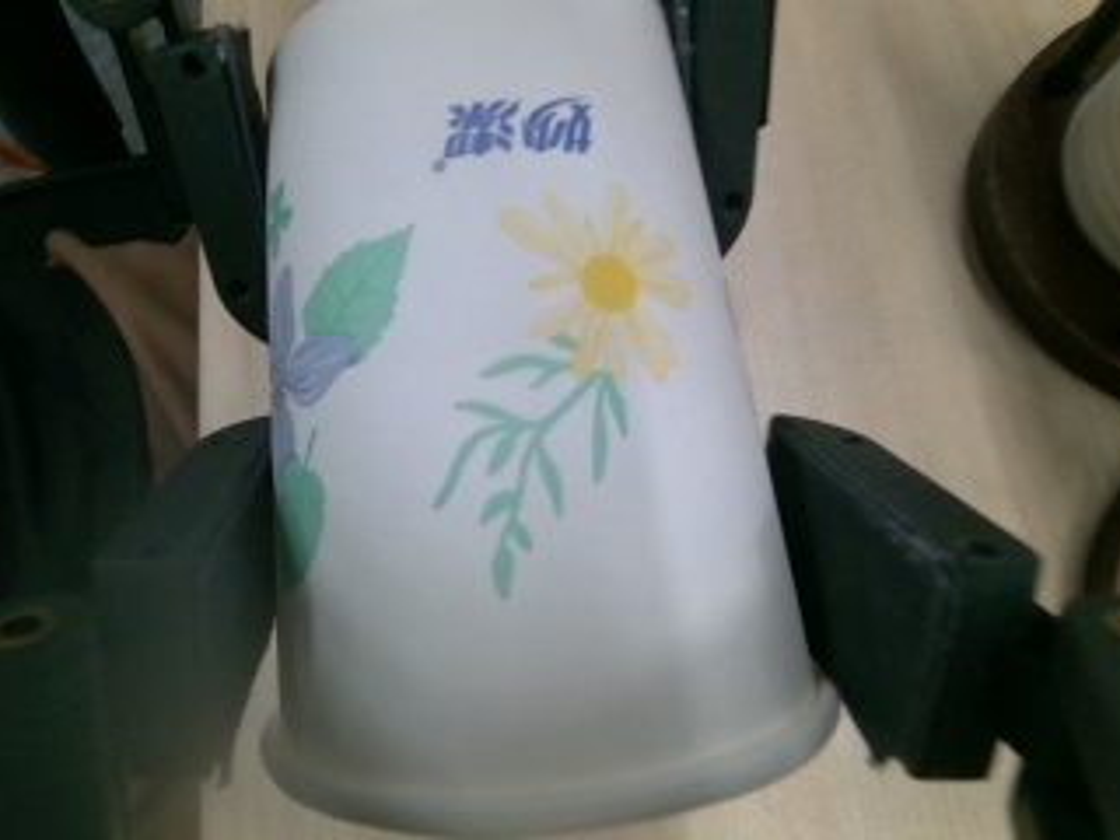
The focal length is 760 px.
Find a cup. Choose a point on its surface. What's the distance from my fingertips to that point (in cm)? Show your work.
Where the fingertips would meet: pixel (516, 477), depth: about 11.2 cm
Cup: pixel (530, 435), depth: about 6.2 cm
Ahead = object depth - fingertip depth = 6.2 - 11.2 = -5.0 cm
Right of the fingertips: about -0.3 cm
Down from the fingertips: about -0.7 cm
Total distance = sqrt(ahead^2 + right^2 + down^2) = sqrt((-5.0)^2 + (-0.3)^2 + (-0.7)^2) = 5.1 cm
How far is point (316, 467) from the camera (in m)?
0.07
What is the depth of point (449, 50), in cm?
6.9
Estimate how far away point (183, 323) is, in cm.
30.2
